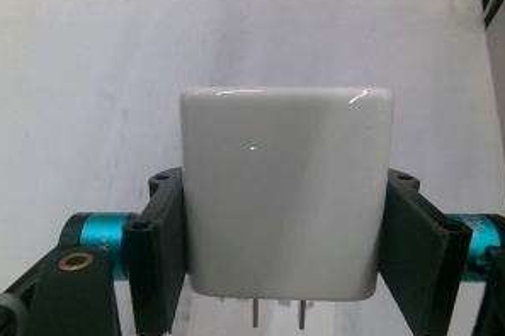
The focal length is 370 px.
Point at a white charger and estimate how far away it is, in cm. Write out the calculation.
Location: (284, 146)
Edges: (286, 89), (286, 297)
Span in pixels = 297 - 89 = 208 px
Real span: about 5.2 cm
Depth = focal length * real span / span in pixels = 370 * 5.2 / 208 = 9.2 cm
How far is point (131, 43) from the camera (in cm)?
33.2
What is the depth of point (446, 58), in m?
0.32
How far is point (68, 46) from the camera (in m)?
0.33
